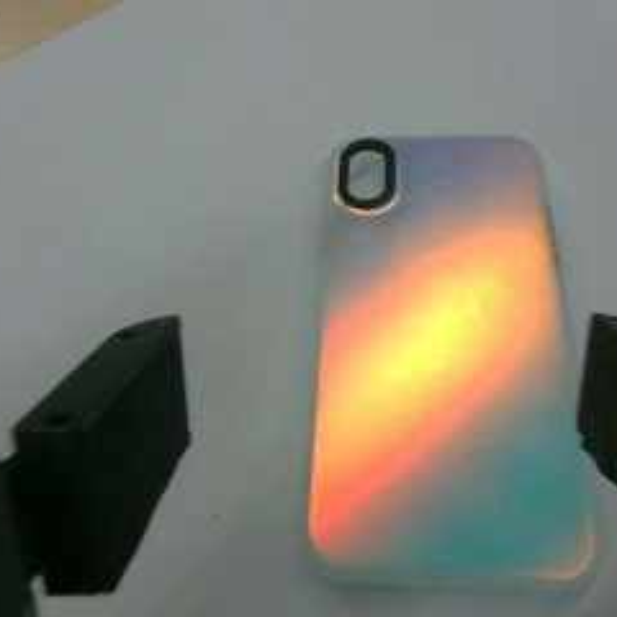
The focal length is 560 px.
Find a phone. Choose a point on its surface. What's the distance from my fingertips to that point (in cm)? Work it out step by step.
Where the fingertips would meet: pixel (390, 340), depth ≈ 11.2 cm
Phone: pixel (451, 489), depth ≈ 14.8 cm
Forward = object depth − fingertip depth = 14.8 − 11.2 = 3.6 cm
Right of the fingertips ≈ 2.0 cm
Down from the fingertips ≈ 4.2 cm
Total distance = √(forward² + right² + down²) = √(3.6² + 2.0² + 4.2²) = 5.9 cm
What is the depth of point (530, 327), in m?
0.171
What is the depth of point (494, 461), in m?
0.151
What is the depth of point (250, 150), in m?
0.215
